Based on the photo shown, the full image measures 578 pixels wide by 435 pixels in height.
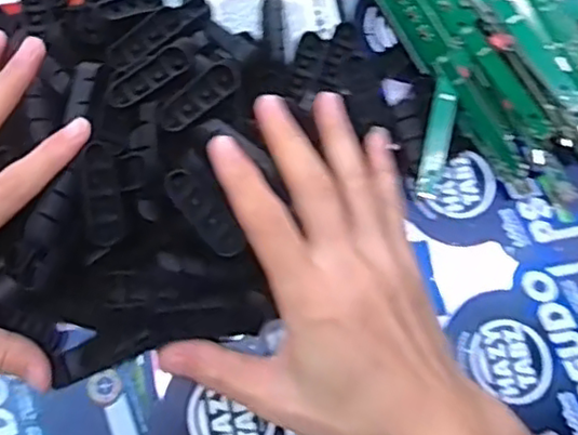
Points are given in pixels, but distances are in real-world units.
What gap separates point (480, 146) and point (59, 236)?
9.33 inches

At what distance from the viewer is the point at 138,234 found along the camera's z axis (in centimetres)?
34.3

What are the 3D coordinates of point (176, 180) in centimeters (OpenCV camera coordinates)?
(-5.4, -1.8, 33.1)

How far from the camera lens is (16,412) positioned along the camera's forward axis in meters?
0.35

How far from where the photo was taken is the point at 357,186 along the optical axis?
34.8cm

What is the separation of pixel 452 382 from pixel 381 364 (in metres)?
0.03

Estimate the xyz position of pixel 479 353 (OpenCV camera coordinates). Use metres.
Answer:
(0.097, 0.068, 0.387)

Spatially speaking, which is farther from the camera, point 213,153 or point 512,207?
point 512,207

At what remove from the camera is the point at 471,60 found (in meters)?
0.39

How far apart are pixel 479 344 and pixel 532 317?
0.106 feet

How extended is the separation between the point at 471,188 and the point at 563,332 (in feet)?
0.28

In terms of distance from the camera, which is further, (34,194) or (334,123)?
(334,123)

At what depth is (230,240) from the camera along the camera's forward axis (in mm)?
335

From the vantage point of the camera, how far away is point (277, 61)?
0.39 metres

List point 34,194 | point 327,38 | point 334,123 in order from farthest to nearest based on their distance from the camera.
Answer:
1. point 327,38
2. point 334,123
3. point 34,194

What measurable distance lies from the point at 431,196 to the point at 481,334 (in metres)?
0.08

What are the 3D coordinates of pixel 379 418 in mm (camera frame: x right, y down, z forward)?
(38, 86, 325)

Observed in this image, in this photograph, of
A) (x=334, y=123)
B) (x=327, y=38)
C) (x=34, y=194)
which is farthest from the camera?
(x=327, y=38)

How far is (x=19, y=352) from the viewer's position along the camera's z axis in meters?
0.34

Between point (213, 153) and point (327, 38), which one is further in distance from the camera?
point (327, 38)

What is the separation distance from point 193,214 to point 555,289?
0.659 ft

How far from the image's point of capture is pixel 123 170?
1.069ft

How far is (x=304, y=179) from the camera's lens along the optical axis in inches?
12.92
